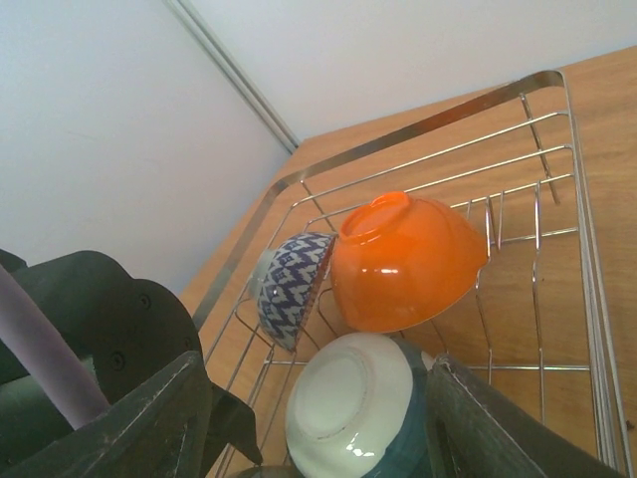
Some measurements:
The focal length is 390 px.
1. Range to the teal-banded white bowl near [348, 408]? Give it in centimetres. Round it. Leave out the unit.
21
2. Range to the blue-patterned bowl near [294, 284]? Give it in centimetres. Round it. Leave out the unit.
30
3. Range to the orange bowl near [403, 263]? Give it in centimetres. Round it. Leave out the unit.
24
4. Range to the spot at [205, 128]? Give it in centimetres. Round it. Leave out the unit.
78
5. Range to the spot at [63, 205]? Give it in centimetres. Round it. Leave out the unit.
64
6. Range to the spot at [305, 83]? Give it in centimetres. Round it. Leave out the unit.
73
